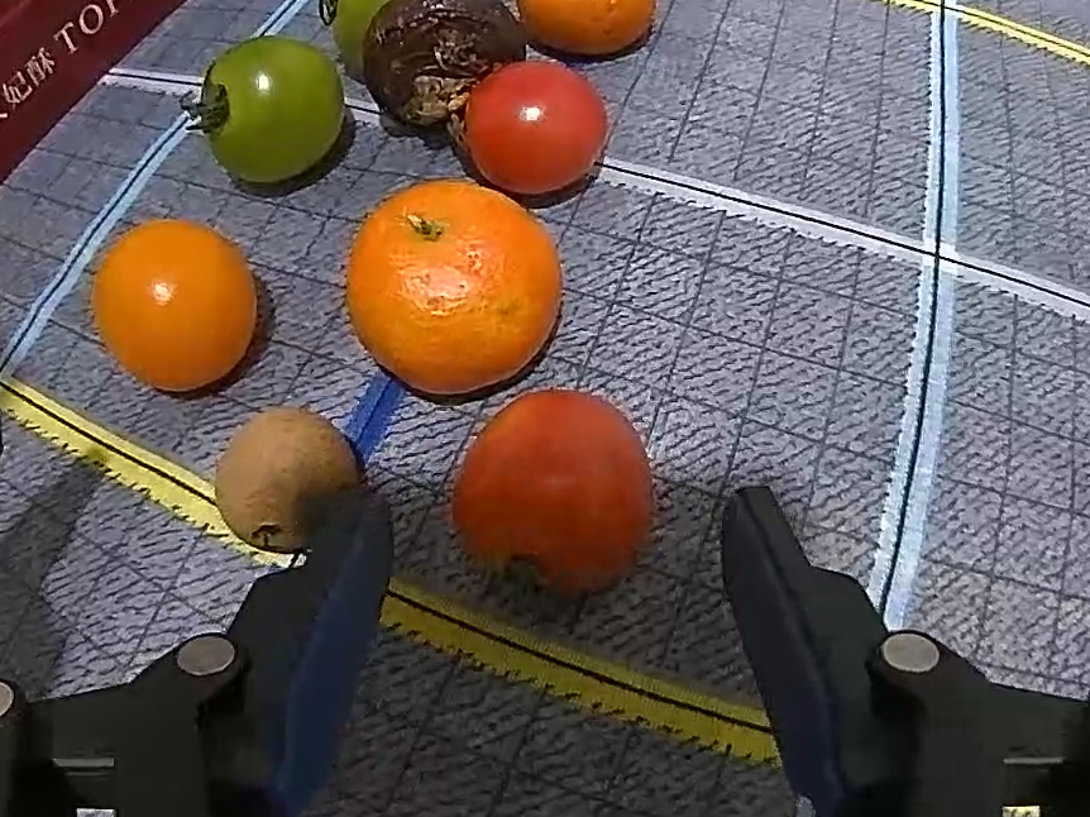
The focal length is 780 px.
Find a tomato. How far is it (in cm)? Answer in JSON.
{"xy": [535, 125], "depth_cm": 16.2}
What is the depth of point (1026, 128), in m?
0.185
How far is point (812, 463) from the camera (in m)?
0.138
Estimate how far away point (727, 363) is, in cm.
15.2
